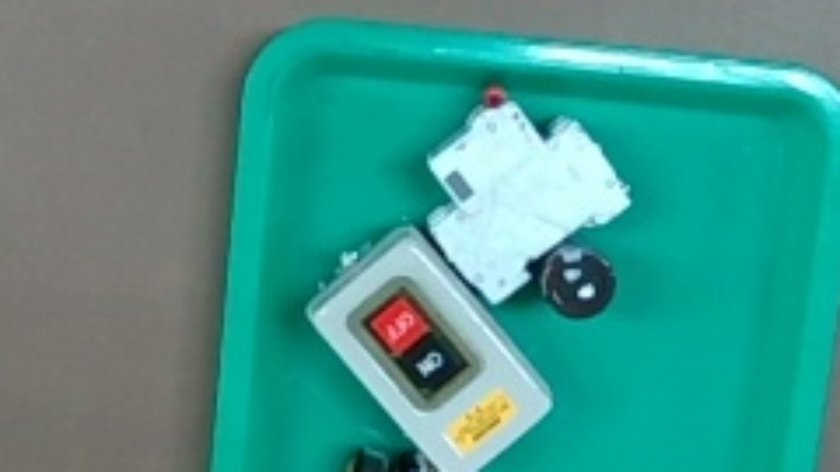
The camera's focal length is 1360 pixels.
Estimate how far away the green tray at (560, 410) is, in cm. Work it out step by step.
Physical size ~ 26.1 cm
Edge pixels: (223, 379), (816, 435)
Size in the image = sqrt((816 - 223)**2 + (435 - 379)**2) = 596 px
Distance = focal length * physical size / size in the image = 1360 * 26.1 / 596 = 59.6 cm
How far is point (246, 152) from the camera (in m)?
0.575
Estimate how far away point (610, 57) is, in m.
0.574
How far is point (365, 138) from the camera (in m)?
0.593
